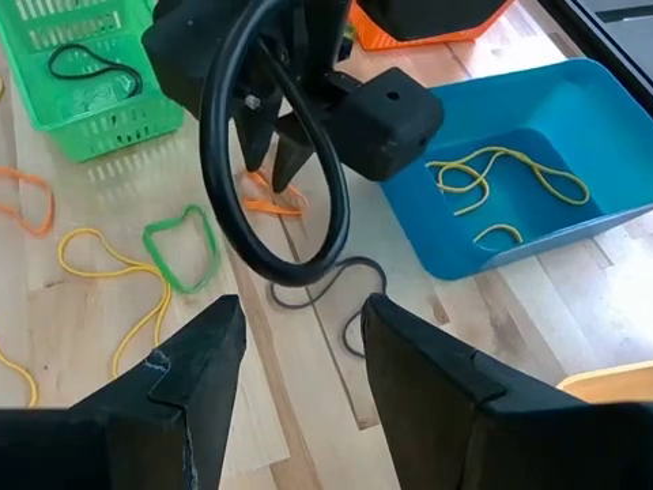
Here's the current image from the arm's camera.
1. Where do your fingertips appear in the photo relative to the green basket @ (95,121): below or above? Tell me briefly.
In the photo, the fingertips are below the green basket @ (95,121).
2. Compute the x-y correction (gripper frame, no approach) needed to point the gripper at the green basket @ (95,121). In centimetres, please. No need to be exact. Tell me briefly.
Move 13 cm to the left and 3 cm up.
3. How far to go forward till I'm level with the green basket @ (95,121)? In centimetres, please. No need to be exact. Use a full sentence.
The remaining forward travel before the fingers are even with the green basket @ (95,121) is 21 cm.
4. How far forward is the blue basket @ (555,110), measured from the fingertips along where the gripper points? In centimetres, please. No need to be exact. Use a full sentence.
The blue basket @ (555,110) lies ahead of the gripper tips, along the gripper axis, by 28 cm.
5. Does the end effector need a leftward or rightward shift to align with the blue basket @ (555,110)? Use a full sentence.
In the photo, the blue basket @ (555,110) is found to the right of the gripper.
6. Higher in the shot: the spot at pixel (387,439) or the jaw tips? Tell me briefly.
In the shot, the jaw tips appear higher than the spot at pixel (387,439).
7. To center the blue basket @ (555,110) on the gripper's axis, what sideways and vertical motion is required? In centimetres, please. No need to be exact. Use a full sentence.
Move the gripper 23 cm to the right and 3 cm up.
